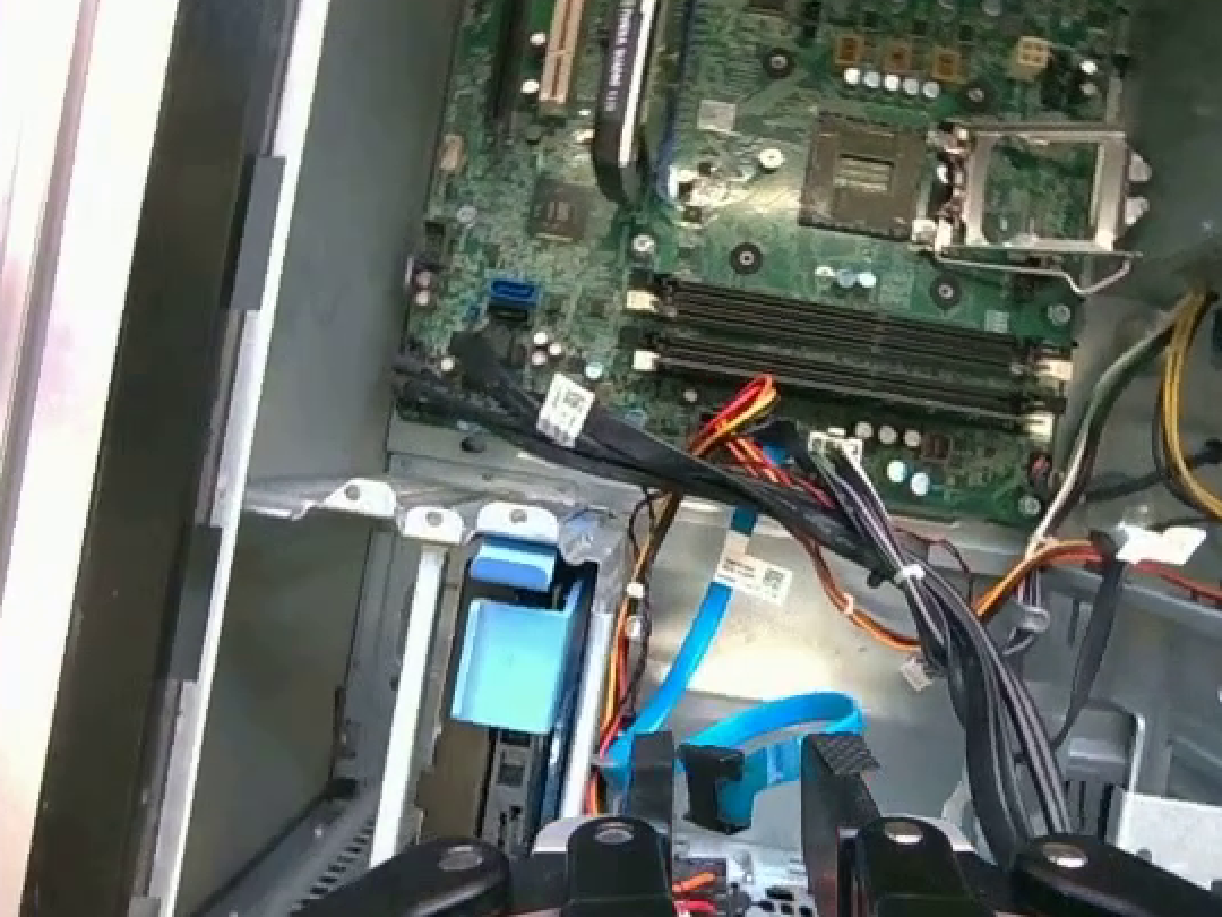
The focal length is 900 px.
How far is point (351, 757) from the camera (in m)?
0.341
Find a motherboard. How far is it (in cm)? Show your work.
Position in the image: (784, 130)
Edge pixels: (449, 83), (1120, 213)
Size in pixels = √((1120 − 449)² + (213 − 83)²) = 683 px
True size ≈ 24.6 cm
Distance = focal length × true size / size in pixels = 900 × 24.6 / 683 = 32.4 cm
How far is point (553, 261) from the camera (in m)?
0.332
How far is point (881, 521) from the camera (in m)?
0.273
